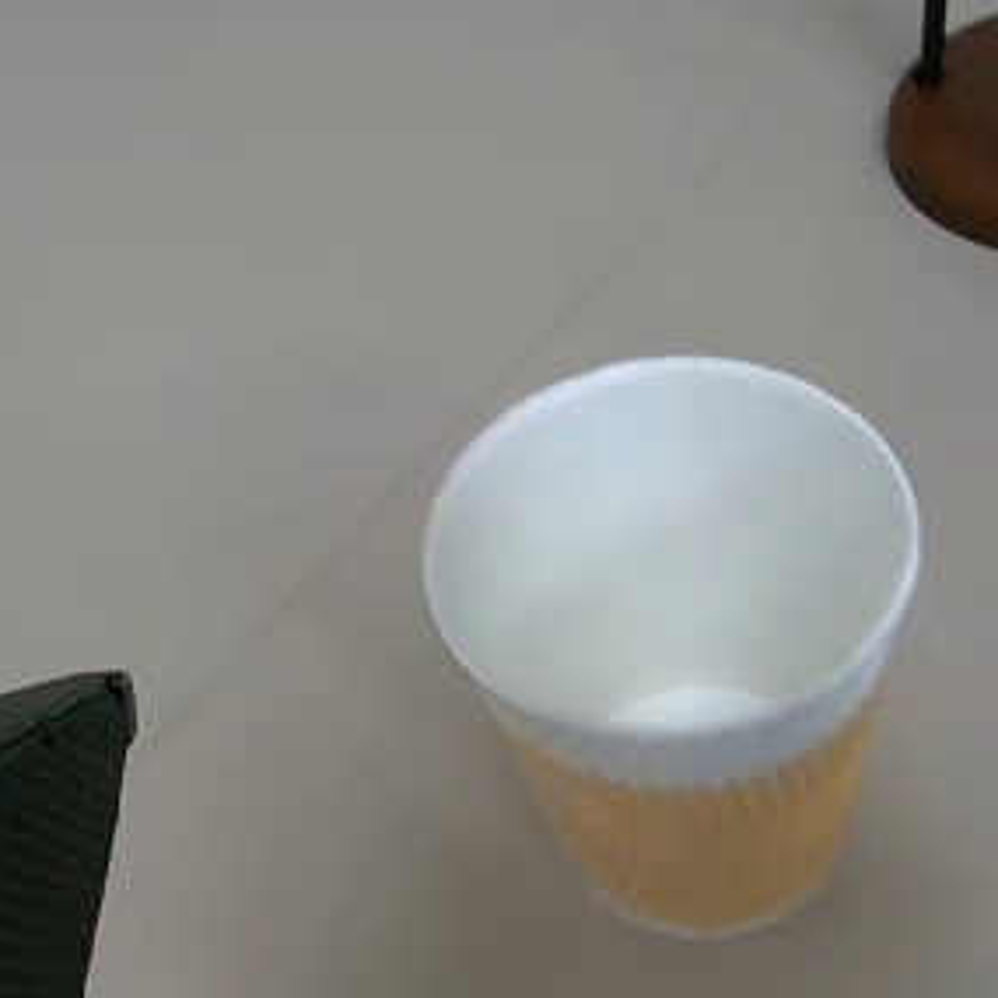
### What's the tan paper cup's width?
roughly 6.7 cm

